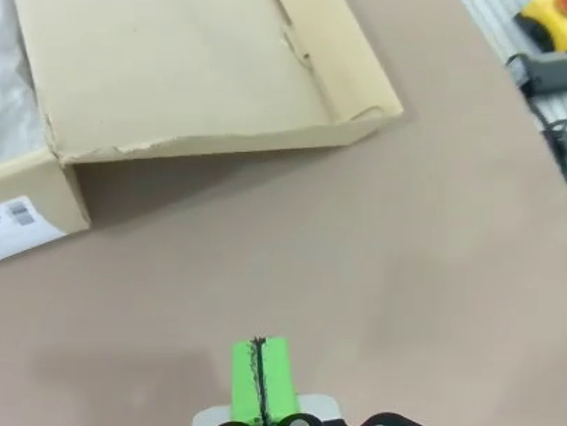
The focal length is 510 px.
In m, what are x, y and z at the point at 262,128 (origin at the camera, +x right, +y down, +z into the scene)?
(-0.011, -0.047, 0.278)

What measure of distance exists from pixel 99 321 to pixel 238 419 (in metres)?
0.187

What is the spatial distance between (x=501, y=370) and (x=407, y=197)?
0.142 m

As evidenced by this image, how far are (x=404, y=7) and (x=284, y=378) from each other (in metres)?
0.357

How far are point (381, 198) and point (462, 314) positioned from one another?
9.7 centimetres

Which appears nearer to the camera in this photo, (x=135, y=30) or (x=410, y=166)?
(x=135, y=30)

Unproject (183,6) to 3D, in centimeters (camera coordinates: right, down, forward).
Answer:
(-5.5, -12.0, 27.2)

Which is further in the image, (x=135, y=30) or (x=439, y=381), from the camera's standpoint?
(x=439, y=381)

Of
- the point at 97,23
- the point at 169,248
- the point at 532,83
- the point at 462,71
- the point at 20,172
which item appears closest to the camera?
the point at 20,172

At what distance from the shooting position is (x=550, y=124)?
1.769 feet

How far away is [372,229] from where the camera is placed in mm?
331

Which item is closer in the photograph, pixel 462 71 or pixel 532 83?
pixel 462 71

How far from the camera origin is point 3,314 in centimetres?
25.7

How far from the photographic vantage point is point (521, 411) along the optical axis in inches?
12.86

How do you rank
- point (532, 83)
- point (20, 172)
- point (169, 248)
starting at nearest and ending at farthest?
point (20, 172) < point (169, 248) < point (532, 83)

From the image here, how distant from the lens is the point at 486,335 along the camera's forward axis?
334mm

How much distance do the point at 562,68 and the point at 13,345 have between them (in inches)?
24.93

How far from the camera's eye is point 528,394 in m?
0.332

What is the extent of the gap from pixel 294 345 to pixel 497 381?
0.154m

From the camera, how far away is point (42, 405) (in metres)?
0.250

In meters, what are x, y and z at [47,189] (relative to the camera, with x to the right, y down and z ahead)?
(-0.097, -0.011, 0.194)

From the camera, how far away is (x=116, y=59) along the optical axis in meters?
0.215

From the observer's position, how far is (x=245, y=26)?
317 mm
